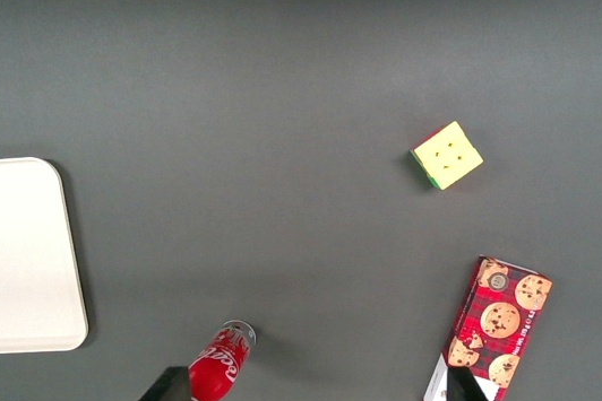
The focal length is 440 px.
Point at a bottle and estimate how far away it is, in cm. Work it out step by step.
Location: (214, 372)
Edges: (197, 358), (231, 386)
Apparent size = sqrt((231 - 197)^2 + (386 - 358)^2) = 44 px
Physical size: about 5.0 cm
Depth = focal length * physical size / apparent size = 440 * 5.0 / 44 = 50.0 cm
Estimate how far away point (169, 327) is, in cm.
60.1
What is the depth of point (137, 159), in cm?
56.1
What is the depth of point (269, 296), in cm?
58.7
